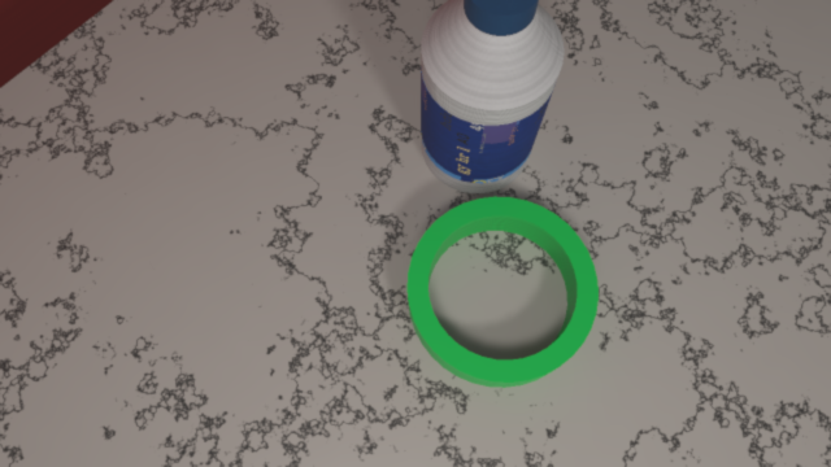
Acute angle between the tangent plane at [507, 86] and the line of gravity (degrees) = 36 deg
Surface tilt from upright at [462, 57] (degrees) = 36 deg
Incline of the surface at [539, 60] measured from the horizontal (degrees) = 54 deg
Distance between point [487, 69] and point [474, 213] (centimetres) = 9 cm
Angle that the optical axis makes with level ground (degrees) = 71 deg
